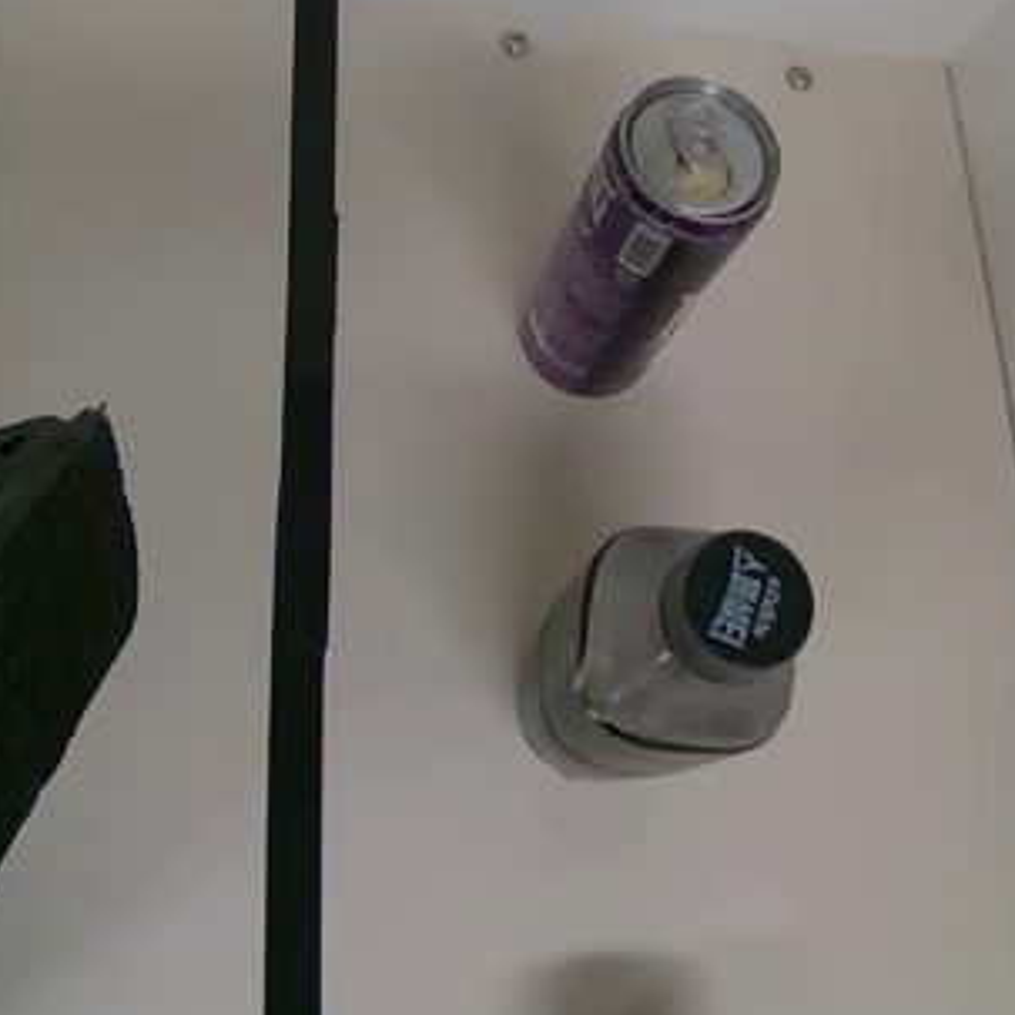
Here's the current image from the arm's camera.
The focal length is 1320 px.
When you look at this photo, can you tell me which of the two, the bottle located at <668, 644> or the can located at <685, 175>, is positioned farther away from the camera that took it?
It would be the can.
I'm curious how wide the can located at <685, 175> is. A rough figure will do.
Roughly 2 in.
